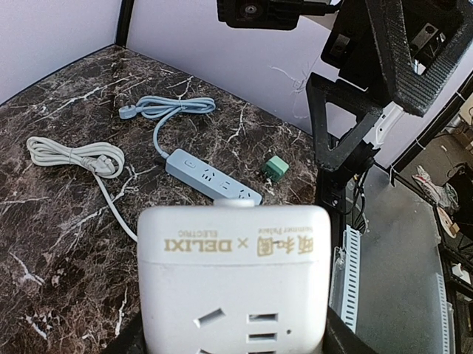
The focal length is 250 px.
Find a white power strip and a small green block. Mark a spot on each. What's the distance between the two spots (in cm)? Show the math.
White power strip: at (233, 273), depth ≈ 6.2 cm
Small green block: at (275, 169), depth ≈ 50.2 cm
Gap across the image ≈ 9.8 cm
Depth gap = 50.2 − 6.2 = 44.0 cm
Straight-line distance = √(gap across the image² + depth gap²) = √(9.8² + 44.0²) = 45.1 cm
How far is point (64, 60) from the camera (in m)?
0.542
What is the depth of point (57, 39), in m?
0.472
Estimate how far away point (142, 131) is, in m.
0.476
